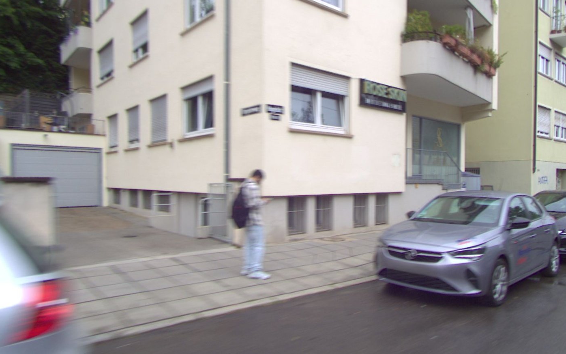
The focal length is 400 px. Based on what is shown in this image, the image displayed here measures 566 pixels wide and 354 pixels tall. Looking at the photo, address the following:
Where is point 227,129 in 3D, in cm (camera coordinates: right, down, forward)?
(-131, -107, 950)

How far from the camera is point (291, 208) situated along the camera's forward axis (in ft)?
30.1

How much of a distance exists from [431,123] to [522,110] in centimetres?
665

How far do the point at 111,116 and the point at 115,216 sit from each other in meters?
4.83

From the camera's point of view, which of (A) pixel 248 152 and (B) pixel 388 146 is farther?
(B) pixel 388 146

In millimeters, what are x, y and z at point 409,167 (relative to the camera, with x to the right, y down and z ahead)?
(4455, -341, 14095)

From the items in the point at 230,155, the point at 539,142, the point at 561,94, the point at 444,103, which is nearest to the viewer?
the point at 230,155

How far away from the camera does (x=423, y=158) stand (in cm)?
1472

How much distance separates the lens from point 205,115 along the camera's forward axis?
11087mm

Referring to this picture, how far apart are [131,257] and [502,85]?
18850 millimetres

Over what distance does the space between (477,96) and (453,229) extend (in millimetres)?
11043

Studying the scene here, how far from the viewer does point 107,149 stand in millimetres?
17409

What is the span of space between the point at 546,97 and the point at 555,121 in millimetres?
1653

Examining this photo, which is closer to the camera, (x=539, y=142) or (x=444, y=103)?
(x=444, y=103)

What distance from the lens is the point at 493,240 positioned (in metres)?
5.07

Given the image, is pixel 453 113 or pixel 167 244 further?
pixel 453 113

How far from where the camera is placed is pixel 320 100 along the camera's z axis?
32.2ft

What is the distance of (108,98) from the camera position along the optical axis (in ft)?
56.1

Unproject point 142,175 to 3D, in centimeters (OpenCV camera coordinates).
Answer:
(-485, -5, 1408)

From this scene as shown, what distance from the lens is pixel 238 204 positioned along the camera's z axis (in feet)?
20.3

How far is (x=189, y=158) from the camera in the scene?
11338 millimetres

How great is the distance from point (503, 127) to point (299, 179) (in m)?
14.6

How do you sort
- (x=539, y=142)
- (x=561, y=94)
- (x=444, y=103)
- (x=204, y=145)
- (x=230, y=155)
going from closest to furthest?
(x=230, y=155) → (x=204, y=145) → (x=444, y=103) → (x=539, y=142) → (x=561, y=94)
